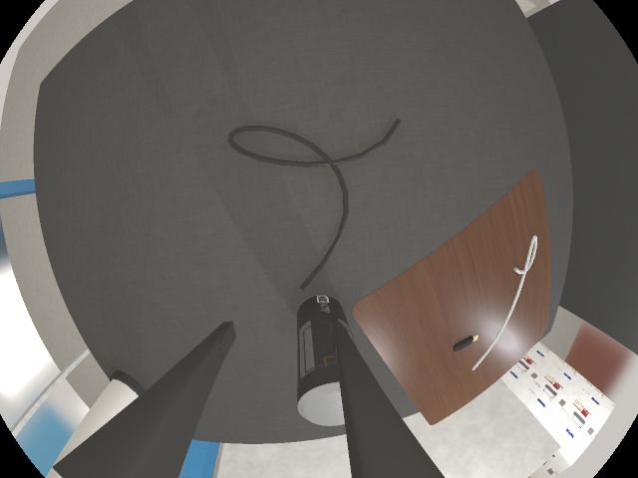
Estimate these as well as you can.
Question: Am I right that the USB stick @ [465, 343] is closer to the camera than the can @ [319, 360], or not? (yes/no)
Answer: no

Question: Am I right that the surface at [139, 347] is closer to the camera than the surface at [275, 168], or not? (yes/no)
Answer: no

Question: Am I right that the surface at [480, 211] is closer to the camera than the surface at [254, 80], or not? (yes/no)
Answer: no

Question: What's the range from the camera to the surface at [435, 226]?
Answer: 0.240 m

